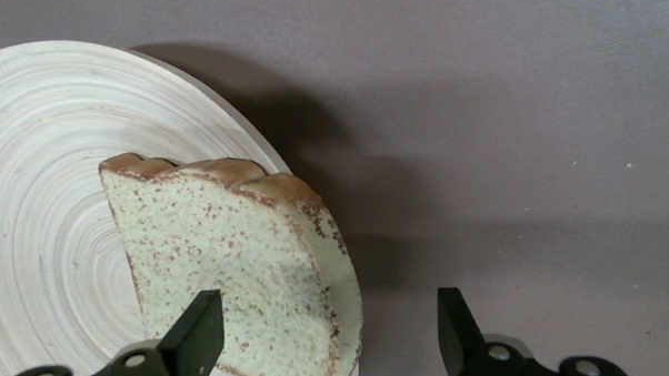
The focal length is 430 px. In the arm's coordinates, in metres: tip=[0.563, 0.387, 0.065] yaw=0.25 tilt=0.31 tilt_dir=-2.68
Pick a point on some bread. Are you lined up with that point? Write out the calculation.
Bread: at (233, 254)
Spot straight below the gripper: (330, 302)
Gap right in the picture ~ -0.038 m
Gap up in the picture ~ 0.017 m
Picture right, in the arm's axes = (cos(yaw), sin(yaw)) = (cos(0.25), sin(0.25)) = (0.969, 0.247)
Picture up, in the arm's axes = (-sin(yaw), cos(yaw)) = (-0.247, 0.969)
Move = gap right * picture right + gap up * picture up = -0.038 * (0.969, 0.247) + 0.017 * (-0.247, 0.969) = (-0.041, 0.007) m
Target = tip + move = (0.563, 0.387) + (-0.041, 0.007) = (0.522, 0.394) m
Length of the move = sqrt((-0.041)**2 + 0.007**2) = 0.042 m
Lined up (within 0.02 m)? 0.042 >= 0.02, so no
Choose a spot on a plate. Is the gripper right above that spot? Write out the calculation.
Plate: at (56, 200)
Spot straight below the gripper: (330, 302)
Gap right in the picture ~ -0.187 m
Gap up in the picture ~ 0.014 m
Picture right, in the arm's axes = (cos(yaw), sin(yaw)) = (cos(0.25), sin(0.25)) = (0.969, 0.247)
Picture up, in the arm's axes = (-sin(yaw), cos(yaw)) = (-0.247, 0.969)
Move = gap right * picture right + gap up * picture up = -0.187 * (0.969, 0.247) + 0.014 * (-0.247, 0.969) = (-0.185, -0.033) m
Target = tip + move = (0.563, 0.387) + (-0.185, -0.033) = (0.378, 0.354) m
Length of the move = sqrt((-0.185)**2 + (-0.033)**2) = 0.188 m
Lined up (within 0.02 m)? 0.188 >= 0.02, so no
